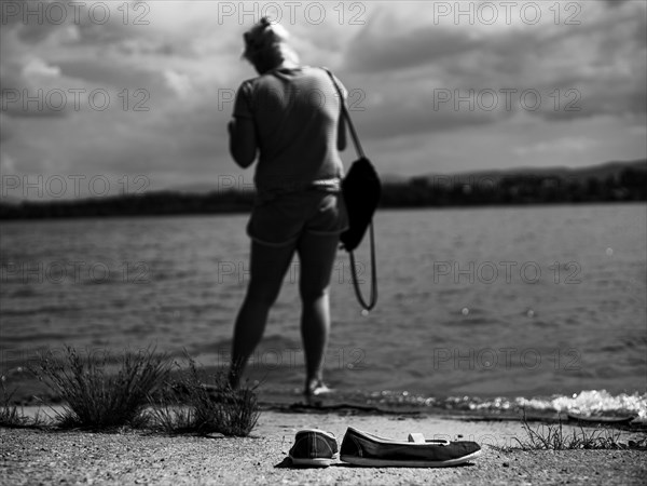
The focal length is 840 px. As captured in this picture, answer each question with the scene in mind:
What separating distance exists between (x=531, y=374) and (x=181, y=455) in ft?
12.9

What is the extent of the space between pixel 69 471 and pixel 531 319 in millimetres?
7607

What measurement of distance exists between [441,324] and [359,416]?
4.71m

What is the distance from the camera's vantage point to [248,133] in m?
5.08

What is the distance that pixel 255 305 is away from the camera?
5223 millimetres

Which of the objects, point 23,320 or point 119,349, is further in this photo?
point 23,320

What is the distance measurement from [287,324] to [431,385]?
3.69m

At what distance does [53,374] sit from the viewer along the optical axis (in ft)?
13.5

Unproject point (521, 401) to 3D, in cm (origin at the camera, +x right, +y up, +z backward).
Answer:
(135, -108, -574)

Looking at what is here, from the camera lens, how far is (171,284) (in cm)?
1566

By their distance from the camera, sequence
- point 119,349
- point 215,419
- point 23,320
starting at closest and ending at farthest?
point 215,419 < point 119,349 < point 23,320

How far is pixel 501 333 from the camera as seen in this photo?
894 centimetres

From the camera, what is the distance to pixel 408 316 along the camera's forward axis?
34.0ft

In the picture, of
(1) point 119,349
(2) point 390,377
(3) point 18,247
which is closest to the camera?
(2) point 390,377

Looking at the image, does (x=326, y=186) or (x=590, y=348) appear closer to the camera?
(x=326, y=186)

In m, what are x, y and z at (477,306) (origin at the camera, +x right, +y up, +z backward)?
(2.07, -0.85, -11.34)

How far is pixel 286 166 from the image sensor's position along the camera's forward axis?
5.16 m

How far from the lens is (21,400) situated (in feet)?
18.7

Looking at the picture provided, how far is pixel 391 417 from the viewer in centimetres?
503

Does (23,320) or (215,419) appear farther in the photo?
(23,320)

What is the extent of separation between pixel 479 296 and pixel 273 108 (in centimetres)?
822

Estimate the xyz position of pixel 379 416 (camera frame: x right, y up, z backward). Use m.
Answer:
(0.34, -1.05, -5.09)

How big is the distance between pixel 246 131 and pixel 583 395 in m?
2.93
